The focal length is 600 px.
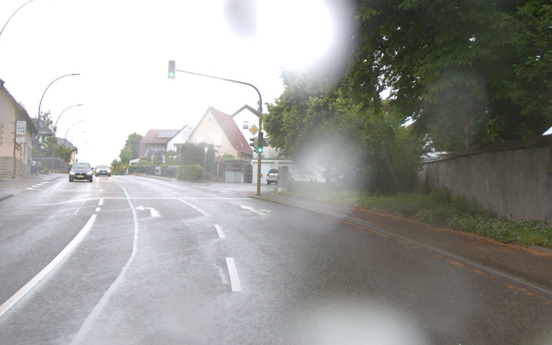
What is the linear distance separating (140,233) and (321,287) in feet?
23.9

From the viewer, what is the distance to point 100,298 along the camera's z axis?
23.1ft

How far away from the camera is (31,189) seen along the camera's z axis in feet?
107

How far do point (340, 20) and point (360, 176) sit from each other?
1380 cm

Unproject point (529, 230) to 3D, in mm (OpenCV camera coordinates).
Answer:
(5166, 1127, 11912)

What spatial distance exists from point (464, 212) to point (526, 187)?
184 cm

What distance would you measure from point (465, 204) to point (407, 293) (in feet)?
32.6

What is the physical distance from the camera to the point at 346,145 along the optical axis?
1030 inches

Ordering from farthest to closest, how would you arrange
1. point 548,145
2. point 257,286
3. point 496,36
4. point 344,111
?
point 344,111, point 548,145, point 496,36, point 257,286

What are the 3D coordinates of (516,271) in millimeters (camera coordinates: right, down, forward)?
(3385, 1332, 8221)

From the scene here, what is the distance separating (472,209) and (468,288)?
10.5 meters

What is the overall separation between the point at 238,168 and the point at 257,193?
101 feet

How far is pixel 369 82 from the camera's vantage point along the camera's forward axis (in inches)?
925

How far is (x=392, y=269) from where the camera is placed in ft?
29.8

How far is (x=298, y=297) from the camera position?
7054 millimetres

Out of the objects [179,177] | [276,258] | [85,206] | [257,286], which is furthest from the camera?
[179,177]

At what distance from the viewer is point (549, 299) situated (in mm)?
6907

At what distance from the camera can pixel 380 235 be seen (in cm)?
1320

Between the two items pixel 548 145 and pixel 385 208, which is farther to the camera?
pixel 385 208

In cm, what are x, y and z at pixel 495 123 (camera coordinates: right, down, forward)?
(650, -138, 1729)

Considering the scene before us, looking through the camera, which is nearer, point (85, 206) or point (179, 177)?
point (85, 206)

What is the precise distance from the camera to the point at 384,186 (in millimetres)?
25825

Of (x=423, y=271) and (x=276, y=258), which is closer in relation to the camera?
(x=423, y=271)
